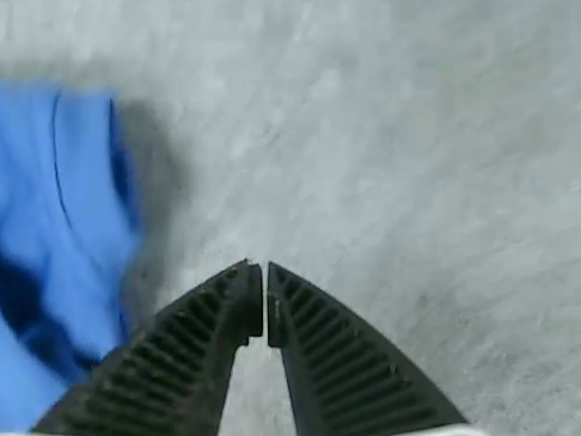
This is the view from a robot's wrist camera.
1. At what distance from the camera does the point at (185, 100) appear?
19.2 cm
2. Where along the depth axis is the point at (402, 177), counting from the camera?
20.6 cm
3. Let me know the depth of the point at (40, 256).
18.6 cm
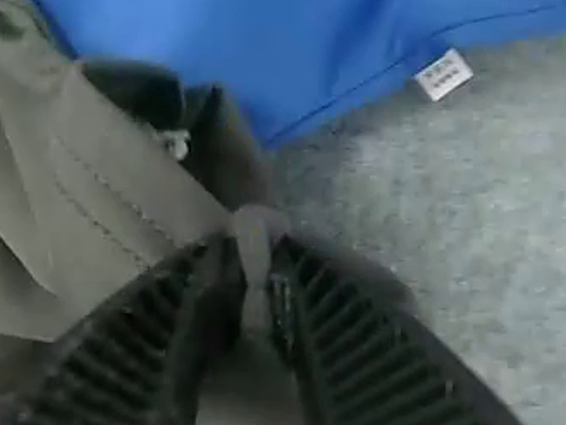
4. At what distance from the camera does the point at (546, 71) appear?
24.0 cm
5. Where along the depth axis is the point at (355, 124), counting from the camera?
23.5 cm
6. Let me know the depth of the point at (561, 38).
23.9 cm
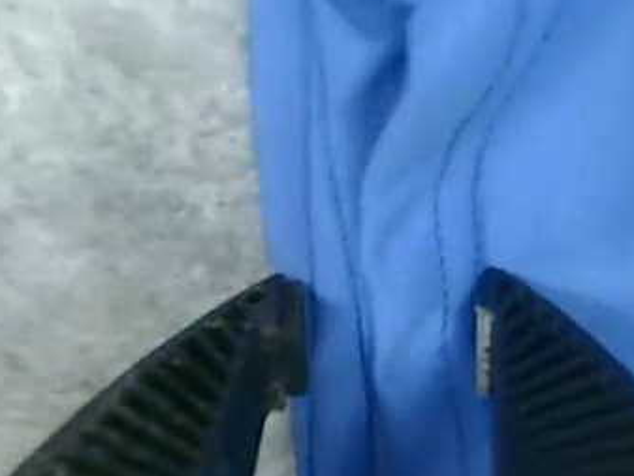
7. At what distance from the camera does the point at (281, 44) appear?
10.1 cm
8. Where along the depth axis is the point at (126, 305), counting from the camera?
12.2 cm
9. Let me know the depth of the point at (145, 405).
10.1 cm
